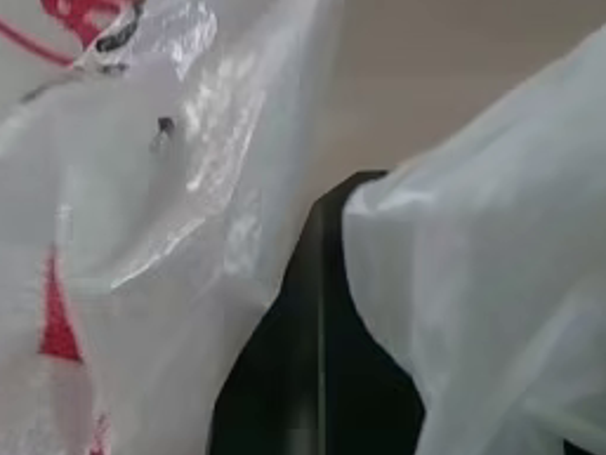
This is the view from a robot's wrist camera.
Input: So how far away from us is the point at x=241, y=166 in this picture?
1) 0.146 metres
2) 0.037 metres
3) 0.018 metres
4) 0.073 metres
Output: 4
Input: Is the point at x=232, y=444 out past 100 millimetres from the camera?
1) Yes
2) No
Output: 2
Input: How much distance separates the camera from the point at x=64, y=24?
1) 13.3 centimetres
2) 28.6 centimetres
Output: 1
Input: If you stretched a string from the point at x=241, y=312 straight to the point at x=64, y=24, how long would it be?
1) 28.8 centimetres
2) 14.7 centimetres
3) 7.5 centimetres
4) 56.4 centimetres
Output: 3
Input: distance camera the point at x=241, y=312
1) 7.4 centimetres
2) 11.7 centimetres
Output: 1
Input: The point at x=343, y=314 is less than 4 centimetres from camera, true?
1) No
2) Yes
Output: 1
